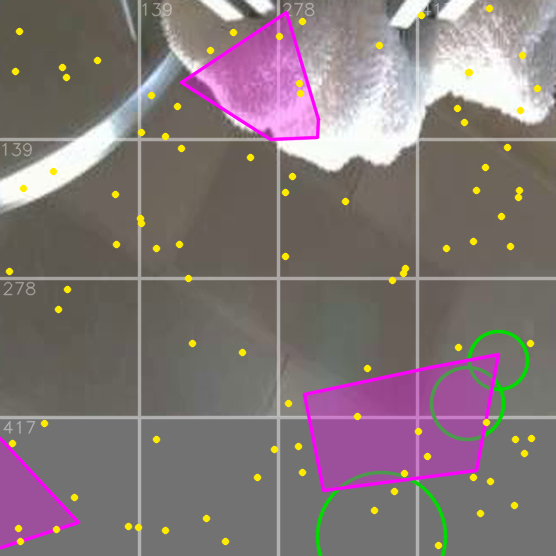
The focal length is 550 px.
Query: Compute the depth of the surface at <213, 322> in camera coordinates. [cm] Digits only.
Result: 117
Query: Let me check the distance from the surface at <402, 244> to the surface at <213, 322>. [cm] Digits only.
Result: 43
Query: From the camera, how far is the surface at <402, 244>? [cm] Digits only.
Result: 123
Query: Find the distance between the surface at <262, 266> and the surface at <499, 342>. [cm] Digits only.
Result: 54
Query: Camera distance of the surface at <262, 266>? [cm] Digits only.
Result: 121
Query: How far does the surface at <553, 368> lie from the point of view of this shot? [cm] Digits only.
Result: 116
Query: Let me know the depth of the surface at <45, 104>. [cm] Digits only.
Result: 124
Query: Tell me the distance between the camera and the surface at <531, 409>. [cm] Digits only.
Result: 114
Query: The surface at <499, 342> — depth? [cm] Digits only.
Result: 117
